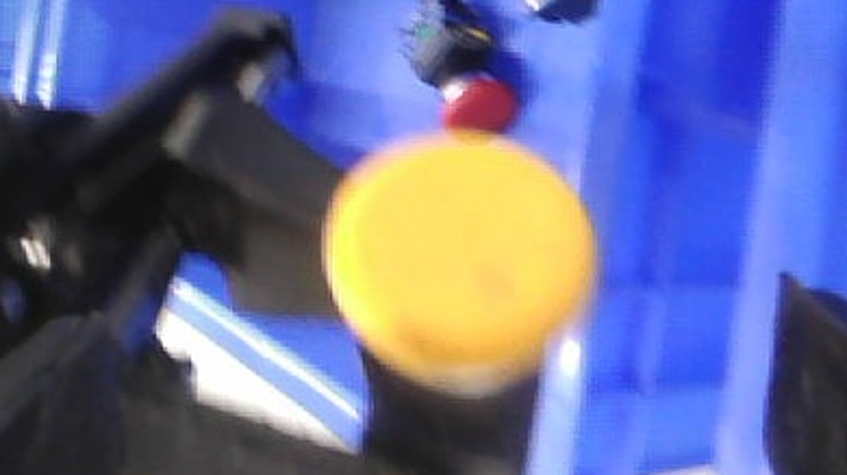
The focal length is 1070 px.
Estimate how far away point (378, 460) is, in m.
0.177
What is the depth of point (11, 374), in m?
0.098
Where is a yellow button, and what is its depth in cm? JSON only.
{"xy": [459, 239], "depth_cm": 15.3}
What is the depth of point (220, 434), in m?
0.171
